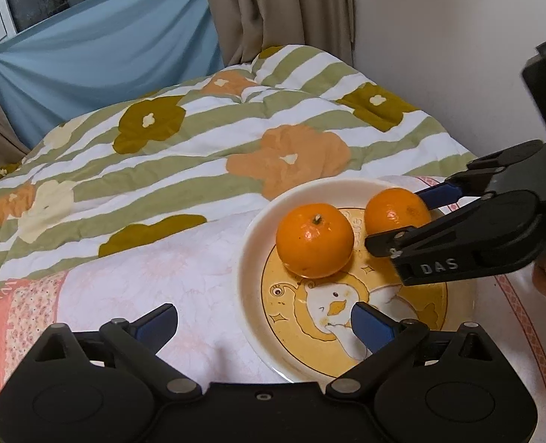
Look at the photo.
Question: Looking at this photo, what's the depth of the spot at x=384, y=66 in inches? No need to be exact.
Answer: 40 inches.

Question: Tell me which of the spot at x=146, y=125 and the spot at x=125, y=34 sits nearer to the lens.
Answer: The spot at x=146, y=125.

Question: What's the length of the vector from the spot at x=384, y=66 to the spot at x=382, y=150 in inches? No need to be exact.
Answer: 27 inches.

